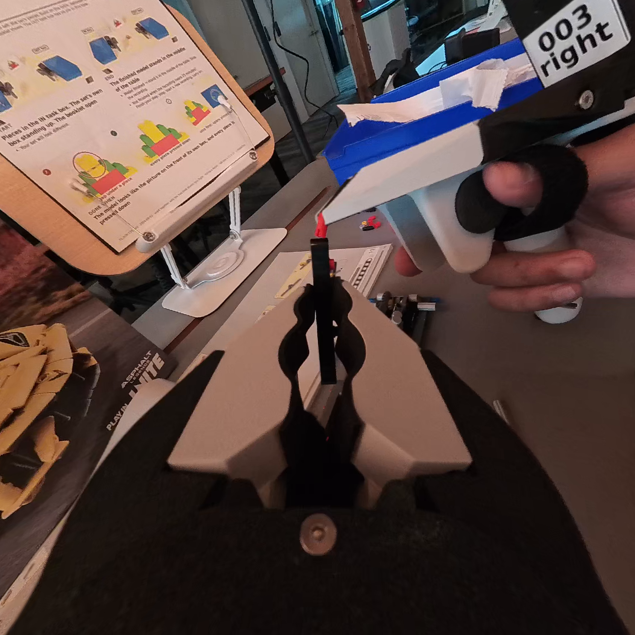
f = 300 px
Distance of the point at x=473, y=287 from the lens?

Roughly 288 mm.

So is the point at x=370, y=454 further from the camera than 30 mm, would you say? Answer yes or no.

Yes.

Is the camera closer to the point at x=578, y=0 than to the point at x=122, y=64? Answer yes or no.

Yes.

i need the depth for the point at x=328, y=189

Roughly 617 mm.

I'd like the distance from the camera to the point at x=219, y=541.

Roughly 48 mm.

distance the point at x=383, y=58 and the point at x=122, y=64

Roughly 5352 mm.

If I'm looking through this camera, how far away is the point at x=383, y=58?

Roughly 4370 mm.

